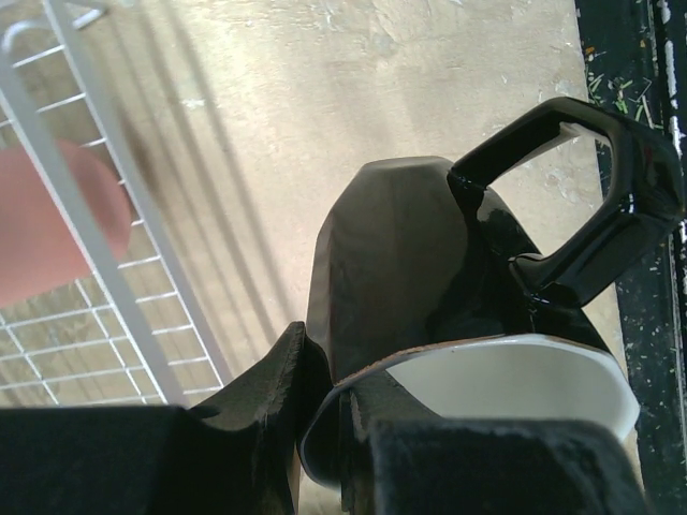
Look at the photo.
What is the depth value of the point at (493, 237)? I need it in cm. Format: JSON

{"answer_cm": 11.7}

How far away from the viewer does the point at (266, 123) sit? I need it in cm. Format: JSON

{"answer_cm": 27.3}

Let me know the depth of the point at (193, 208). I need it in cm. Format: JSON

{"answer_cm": 30.5}

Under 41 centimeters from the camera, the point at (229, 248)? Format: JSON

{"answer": true}

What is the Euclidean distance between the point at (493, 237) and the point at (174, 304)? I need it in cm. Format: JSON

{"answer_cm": 29.3}

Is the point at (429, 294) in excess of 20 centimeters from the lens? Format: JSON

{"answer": false}

